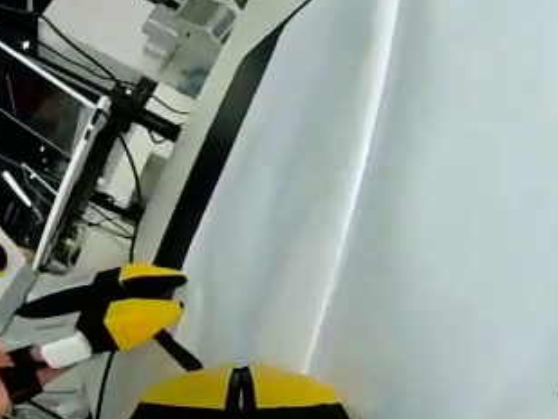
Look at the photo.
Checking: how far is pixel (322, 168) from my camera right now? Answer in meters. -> The depth is 0.170 meters.
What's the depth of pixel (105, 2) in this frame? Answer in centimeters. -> Close to 384.8 centimeters.
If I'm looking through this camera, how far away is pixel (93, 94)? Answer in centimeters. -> The camera is 47.4 centimeters from pixel (93, 94).
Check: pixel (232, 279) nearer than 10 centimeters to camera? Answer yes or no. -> no
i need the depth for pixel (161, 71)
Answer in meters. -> Around 4.063 meters.
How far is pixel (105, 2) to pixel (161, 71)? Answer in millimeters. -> roughly 1232 millimeters
